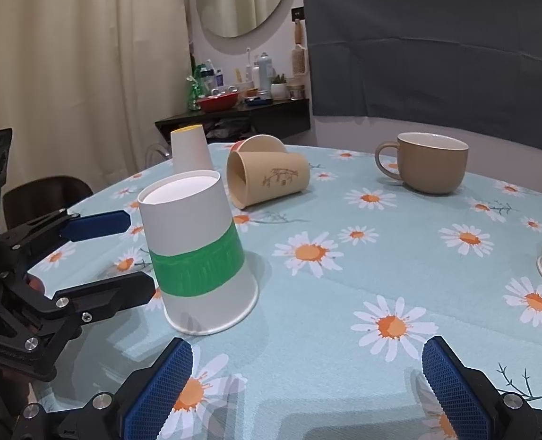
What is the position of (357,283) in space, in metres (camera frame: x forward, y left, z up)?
(0.205, -0.064, -0.046)

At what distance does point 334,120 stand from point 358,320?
103.7cm

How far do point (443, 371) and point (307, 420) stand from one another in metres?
0.074

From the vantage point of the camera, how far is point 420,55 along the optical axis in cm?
75.5

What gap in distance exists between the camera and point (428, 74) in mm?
771

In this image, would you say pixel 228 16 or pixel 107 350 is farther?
pixel 228 16

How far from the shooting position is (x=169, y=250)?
158 mm

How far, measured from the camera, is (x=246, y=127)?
43.86 inches

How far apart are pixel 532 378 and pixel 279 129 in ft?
3.383

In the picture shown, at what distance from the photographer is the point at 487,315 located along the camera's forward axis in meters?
0.153

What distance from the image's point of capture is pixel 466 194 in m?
0.335

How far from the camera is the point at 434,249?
230 millimetres

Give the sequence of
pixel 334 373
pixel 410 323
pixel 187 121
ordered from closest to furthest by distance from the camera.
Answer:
pixel 334 373 → pixel 410 323 → pixel 187 121

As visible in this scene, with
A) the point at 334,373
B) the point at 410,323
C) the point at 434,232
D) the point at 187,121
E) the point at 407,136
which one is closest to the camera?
the point at 334,373

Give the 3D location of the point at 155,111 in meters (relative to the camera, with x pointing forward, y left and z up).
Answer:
(1.257, 0.561, 0.531)

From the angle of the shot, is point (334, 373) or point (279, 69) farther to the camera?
point (279, 69)

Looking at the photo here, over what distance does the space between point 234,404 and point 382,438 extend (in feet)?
0.257

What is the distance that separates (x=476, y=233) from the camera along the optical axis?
244 mm

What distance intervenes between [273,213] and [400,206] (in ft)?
0.481

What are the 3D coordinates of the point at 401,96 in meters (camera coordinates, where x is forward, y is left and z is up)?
(0.868, -0.432, 0.442)

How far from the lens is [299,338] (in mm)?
166

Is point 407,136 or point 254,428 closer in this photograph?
point 254,428

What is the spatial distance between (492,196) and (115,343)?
467 mm
